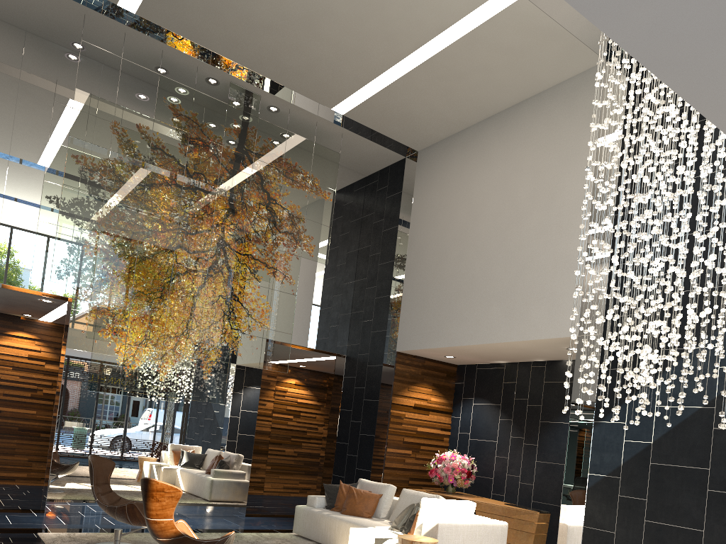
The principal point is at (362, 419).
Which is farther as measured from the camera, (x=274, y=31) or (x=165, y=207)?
(x=165, y=207)

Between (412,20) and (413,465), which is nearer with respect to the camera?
(412,20)

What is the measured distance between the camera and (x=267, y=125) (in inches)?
333

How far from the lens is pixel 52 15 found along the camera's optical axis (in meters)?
7.18

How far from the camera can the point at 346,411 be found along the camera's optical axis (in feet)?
33.8

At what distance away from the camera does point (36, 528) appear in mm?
6830

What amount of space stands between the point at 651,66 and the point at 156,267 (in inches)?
261

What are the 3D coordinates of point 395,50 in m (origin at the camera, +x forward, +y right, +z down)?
(7.11, 0.38, -4.29)

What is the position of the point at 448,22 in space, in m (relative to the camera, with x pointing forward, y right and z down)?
(6.54, 0.91, -4.25)

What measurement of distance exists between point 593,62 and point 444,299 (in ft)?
10.6

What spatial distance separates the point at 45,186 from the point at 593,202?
21.7 feet

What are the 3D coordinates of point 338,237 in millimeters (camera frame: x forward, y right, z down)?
(10291, -412, -3051)

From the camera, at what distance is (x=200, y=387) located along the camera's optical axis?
8.04 meters

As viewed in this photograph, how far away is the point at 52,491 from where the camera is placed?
7.90m

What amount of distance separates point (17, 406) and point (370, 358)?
5.94m

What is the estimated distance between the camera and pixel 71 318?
7.95 meters

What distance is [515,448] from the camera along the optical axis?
8.94m

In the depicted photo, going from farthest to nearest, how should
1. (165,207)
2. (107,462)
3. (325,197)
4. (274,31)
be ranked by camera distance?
(325,197) → (165,207) → (274,31) → (107,462)

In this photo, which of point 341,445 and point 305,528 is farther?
point 341,445

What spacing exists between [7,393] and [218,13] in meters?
6.77

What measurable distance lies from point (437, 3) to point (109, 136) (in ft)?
13.2

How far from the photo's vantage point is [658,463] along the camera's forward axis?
231 inches

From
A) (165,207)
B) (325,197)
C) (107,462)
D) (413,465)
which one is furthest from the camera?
(413,465)
